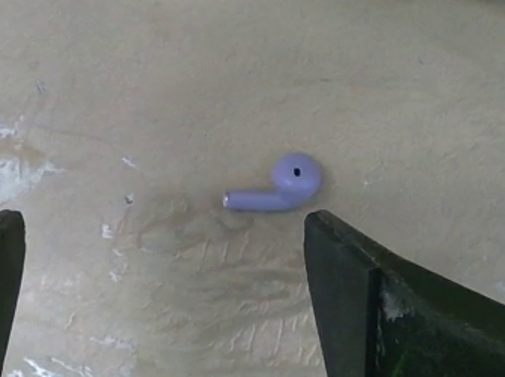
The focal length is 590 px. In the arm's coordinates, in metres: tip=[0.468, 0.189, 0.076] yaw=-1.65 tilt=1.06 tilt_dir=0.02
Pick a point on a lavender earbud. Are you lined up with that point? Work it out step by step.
Lavender earbud: pixel (297, 172)
Going straight down, the gripper lands at: (193, 232)
Gap right in the picture ≈ 0.037 m
Gap up in the picture ≈ 0.019 m
Picture right, in the arm's axes = (cos(yaw), sin(yaw)) = (cos(-1.65), sin(-1.65)) = (-0.079, -0.997)
Picture up, in the arm's axes = (-sin(yaw), cos(yaw)) = (0.997, -0.079)
Move = gap right × picture right + gap up × picture up = 0.037 × (-0.079, -0.997) + 0.019 × (0.997, -0.079) = (0.016, -0.038) m
Goal = tip + move = (0.468, 0.189) + (0.016, -0.038) = (0.484, 0.151) m
Length of the move = √(0.016² + (-0.038)²) = 0.041 m
Lined up (within 0.02 m)? 0.041 ≥ 0.02, so no
